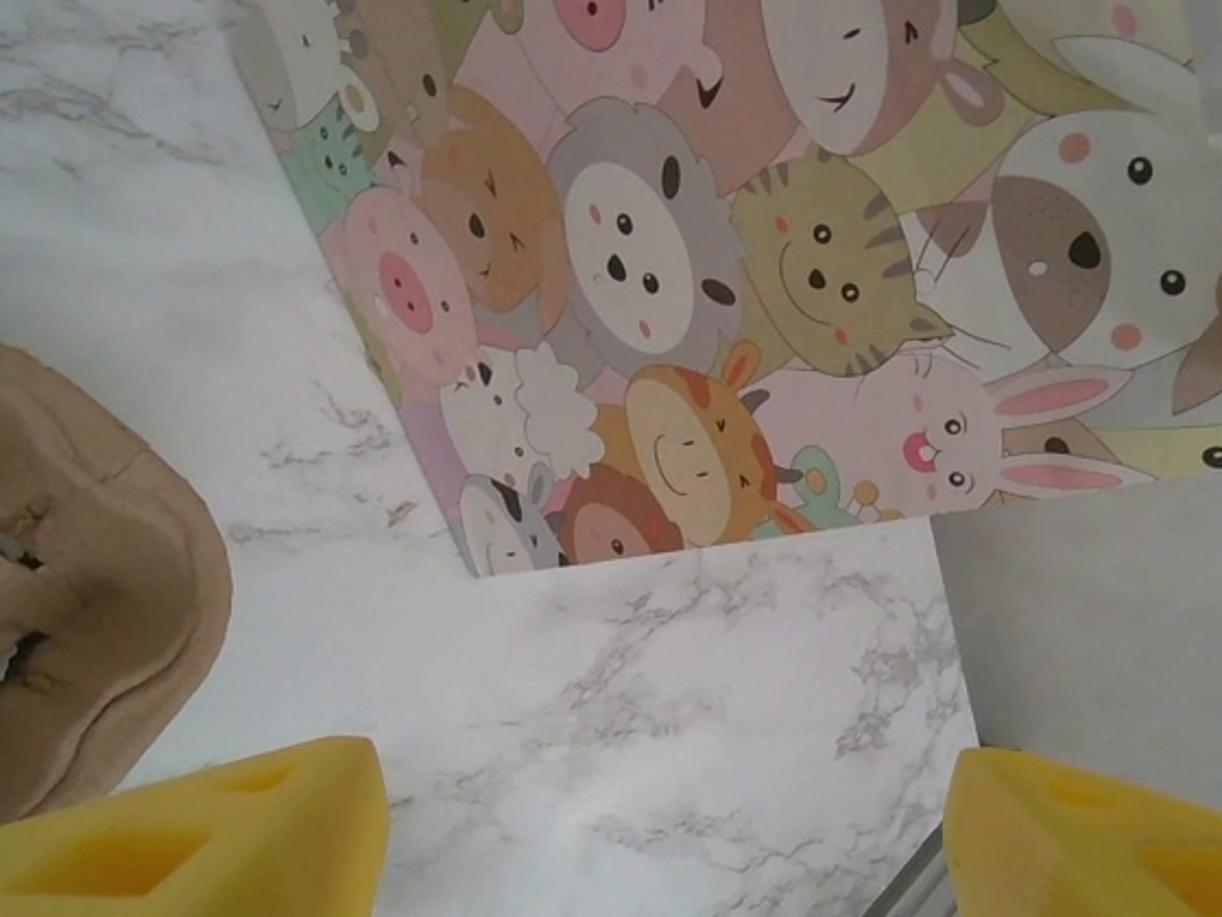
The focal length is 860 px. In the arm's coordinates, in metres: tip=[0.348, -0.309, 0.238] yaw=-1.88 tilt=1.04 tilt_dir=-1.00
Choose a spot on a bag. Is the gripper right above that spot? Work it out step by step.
Bag: pixel (686, 287)
Spot straight below the gripper: (175, 735)
Offset right in the picture ≈ 0.072 m
Offset up in the picture ≈ 0.110 m
Picture right, in the arm's axes = (cos(yaw), sin(yaw)) = (cos(-1.88), sin(-1.88)) = (-0.304, -0.953)
Picture up, in the arm's axes = (-sin(yaw), cos(yaw)) = (0.953, -0.304)
Move = offset right × picture right + offset up × picture up = 0.072 × (-0.304, -0.953) + 0.110 × (0.953, -0.304) = (0.083, -0.102) m
Target = tip + move = (0.348, -0.309) + (0.083, -0.102) = (0.431, -0.411) m
Length of the move = √(0.083² + (-0.102)²) = 0.132 m
Lined up (within 0.02 m)? 0.132 ≥ 0.02, so no
